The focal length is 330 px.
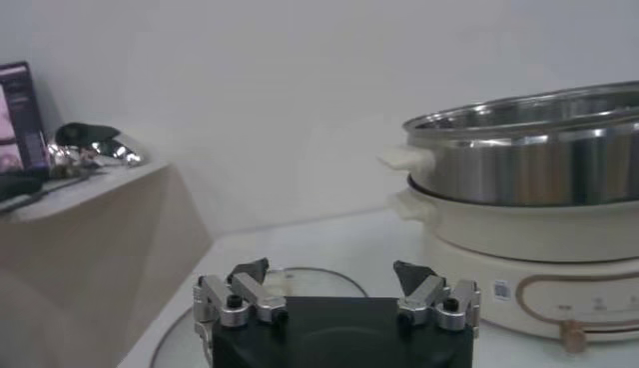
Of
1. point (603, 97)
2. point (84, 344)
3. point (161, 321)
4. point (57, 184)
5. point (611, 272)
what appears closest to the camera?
point (611, 272)

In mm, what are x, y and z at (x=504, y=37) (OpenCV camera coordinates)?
(379, -304, 670)

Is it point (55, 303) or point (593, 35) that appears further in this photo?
point (55, 303)

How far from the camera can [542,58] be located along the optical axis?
2.221 feet

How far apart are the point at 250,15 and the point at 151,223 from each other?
52.9 cm

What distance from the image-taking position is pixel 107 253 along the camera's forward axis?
0.818 m

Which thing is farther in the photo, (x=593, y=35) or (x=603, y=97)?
(x=593, y=35)

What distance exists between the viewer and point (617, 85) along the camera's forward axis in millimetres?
413

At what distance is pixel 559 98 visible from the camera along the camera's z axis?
0.458 metres

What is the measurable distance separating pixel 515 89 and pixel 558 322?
54.7cm

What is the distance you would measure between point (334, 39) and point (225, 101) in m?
0.269

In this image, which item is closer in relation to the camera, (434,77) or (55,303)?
(434,77)

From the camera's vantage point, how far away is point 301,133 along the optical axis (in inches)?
28.71

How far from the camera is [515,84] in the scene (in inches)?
27.24

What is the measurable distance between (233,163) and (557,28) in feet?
2.424

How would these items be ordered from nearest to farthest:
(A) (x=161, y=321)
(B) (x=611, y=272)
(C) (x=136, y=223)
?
(B) (x=611, y=272), (A) (x=161, y=321), (C) (x=136, y=223)

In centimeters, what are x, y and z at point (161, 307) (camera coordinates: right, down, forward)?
(-42.1, 32.0, 85.8)

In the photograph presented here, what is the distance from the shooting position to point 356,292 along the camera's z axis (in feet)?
1.574

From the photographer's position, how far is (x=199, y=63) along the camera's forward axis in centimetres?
69.6

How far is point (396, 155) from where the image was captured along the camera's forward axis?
37.6 cm

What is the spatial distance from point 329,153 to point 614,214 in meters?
0.535

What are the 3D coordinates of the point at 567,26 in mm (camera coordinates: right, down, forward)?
(501, -322, 660)

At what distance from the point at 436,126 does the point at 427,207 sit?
165mm
